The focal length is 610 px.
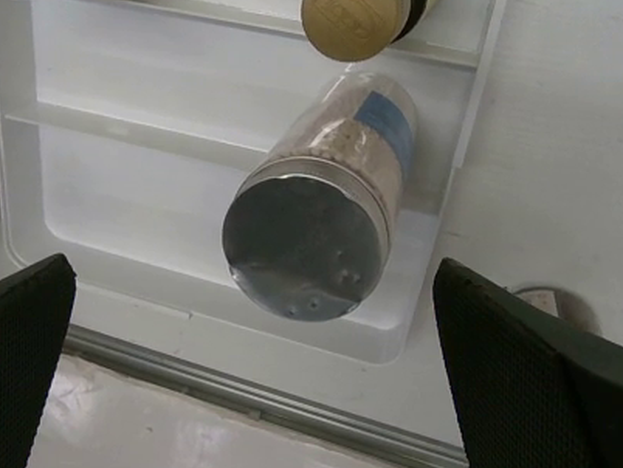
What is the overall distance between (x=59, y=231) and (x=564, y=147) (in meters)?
0.33

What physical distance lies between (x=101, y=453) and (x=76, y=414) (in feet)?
0.14

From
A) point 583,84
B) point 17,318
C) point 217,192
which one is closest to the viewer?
point 17,318

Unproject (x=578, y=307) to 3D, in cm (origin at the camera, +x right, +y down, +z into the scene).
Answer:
(15.4, 4.2, 36.1)

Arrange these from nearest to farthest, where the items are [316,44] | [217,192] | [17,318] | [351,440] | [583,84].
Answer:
[17,318]
[316,44]
[583,84]
[217,192]
[351,440]

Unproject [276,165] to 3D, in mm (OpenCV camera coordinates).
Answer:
(-12, -23, 205)

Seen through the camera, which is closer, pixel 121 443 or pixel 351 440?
pixel 351 440

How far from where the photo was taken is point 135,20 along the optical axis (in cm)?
34.0

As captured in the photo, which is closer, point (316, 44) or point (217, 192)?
point (316, 44)

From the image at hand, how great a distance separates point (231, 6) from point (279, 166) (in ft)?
0.53

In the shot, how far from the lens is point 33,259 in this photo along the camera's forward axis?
1.334ft

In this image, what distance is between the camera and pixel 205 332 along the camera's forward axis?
44.0 cm

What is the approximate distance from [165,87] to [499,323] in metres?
0.29

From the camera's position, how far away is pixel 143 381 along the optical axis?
1.561 feet

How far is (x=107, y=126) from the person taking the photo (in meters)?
0.37

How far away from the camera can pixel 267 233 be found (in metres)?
0.21

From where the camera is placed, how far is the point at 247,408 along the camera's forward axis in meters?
0.47

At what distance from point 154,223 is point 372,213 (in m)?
0.24

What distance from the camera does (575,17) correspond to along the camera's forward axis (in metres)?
0.29

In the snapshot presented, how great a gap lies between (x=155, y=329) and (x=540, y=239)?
0.898 feet

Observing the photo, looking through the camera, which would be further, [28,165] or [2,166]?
[28,165]

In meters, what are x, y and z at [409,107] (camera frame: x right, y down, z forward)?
(0.050, -0.065, 0.314)

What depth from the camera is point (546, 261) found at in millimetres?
354
